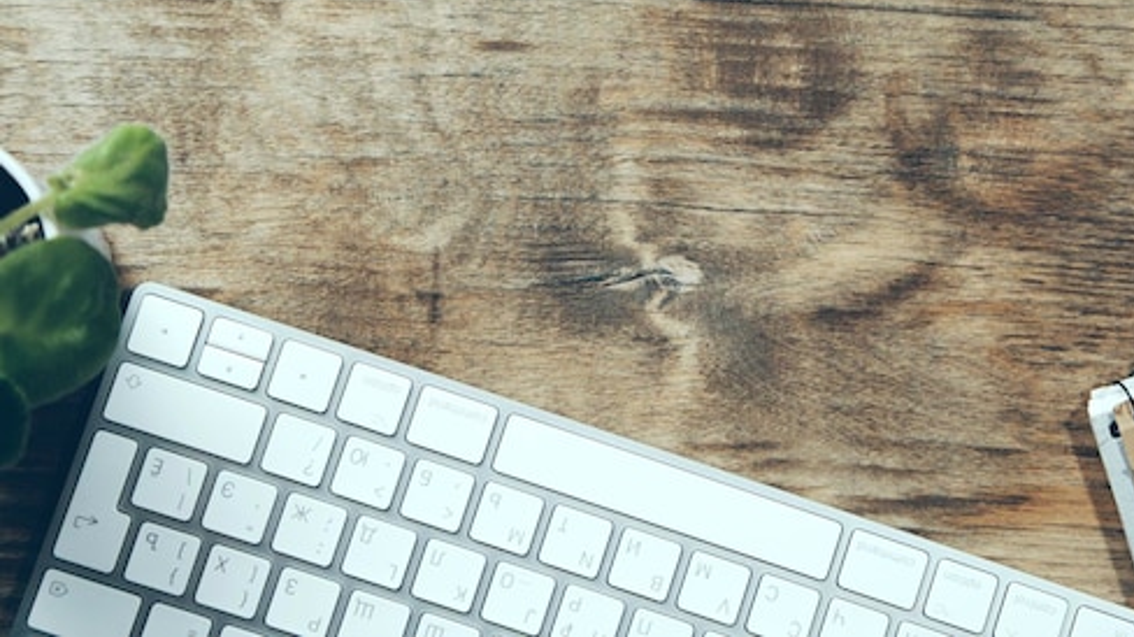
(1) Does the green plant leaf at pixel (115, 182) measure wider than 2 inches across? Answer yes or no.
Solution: no
